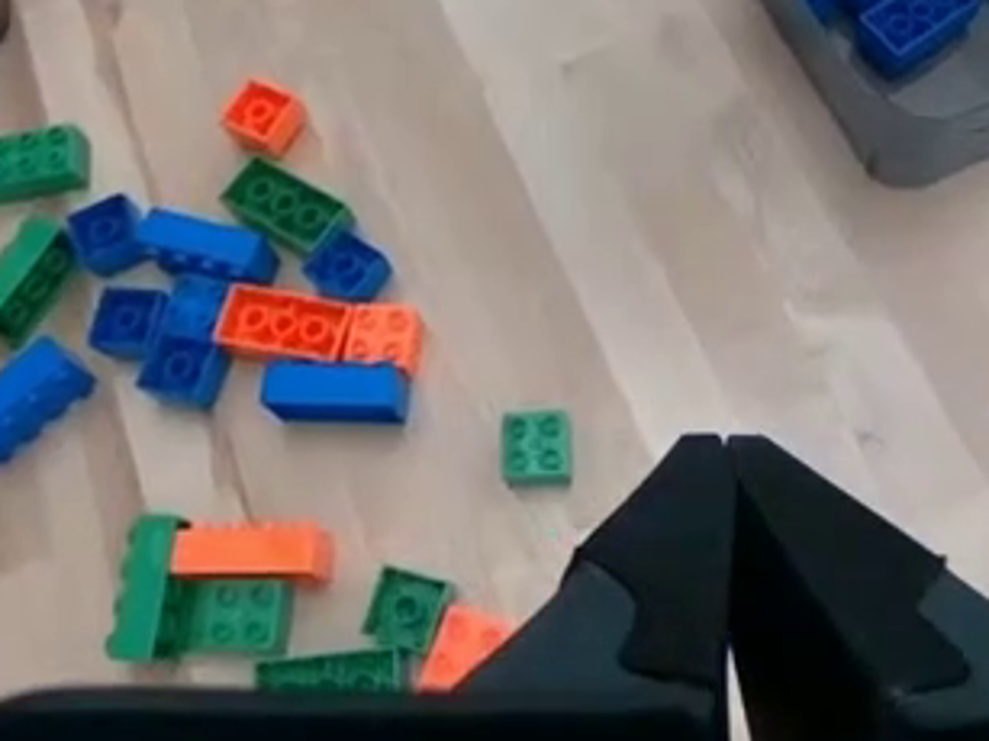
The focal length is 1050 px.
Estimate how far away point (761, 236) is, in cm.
55.5
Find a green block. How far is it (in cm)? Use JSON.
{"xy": [30, 165], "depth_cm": 56.5}
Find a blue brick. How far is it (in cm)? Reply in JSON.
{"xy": [194, 246], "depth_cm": 52.9}
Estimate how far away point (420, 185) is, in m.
0.57
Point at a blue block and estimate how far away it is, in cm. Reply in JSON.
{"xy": [43, 381], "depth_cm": 50.4}
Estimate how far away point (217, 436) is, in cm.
51.9
